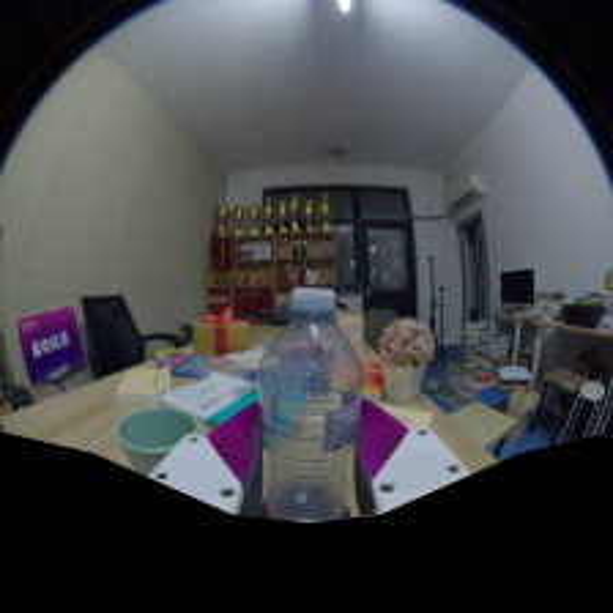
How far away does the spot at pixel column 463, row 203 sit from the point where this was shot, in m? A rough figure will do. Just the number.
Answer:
2.9
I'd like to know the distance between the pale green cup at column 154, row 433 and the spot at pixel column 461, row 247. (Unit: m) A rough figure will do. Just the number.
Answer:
4.3
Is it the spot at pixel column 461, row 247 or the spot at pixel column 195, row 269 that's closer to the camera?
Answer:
spot at pixel column 195, row 269
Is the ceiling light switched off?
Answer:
No, it's on.
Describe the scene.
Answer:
A gripper with purple ribbed fingers is at a wooden table in a cluttered office, with a clear plastic bottle in front of it. The table also has a cup, papers, a wrapped gift box and a pot of pale pink flowers. Behind it are shelves topped with gold trophies, a dark-framed door, and stacks of books on the floor at the right near a desk with a monitor.
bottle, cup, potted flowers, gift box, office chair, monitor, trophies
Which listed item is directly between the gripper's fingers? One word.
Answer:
Bottle
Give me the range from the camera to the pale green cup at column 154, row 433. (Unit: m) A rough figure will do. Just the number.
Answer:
0.2
